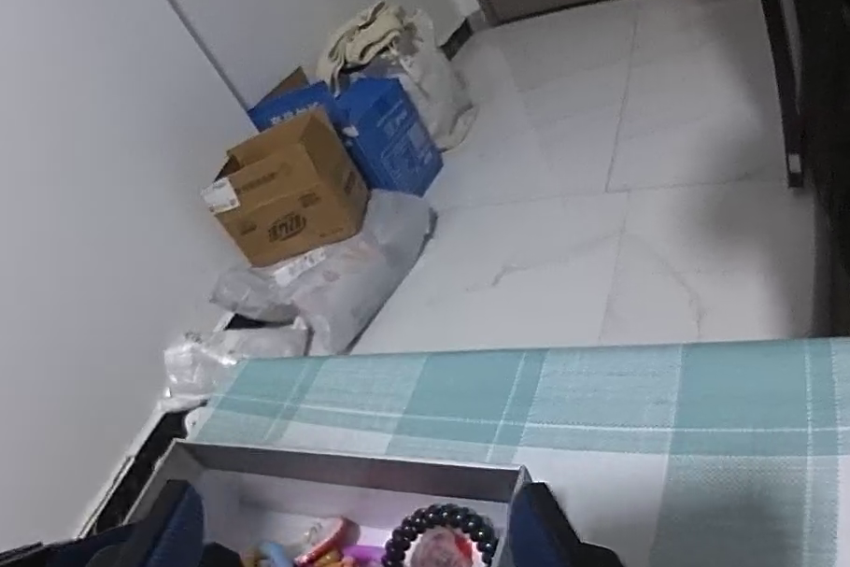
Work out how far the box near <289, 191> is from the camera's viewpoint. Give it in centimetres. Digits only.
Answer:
107.4
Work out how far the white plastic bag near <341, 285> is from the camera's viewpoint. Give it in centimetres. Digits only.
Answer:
106.4
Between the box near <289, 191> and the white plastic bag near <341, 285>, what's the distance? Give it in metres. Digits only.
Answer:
0.209
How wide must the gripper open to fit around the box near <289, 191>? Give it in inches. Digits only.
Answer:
11.5
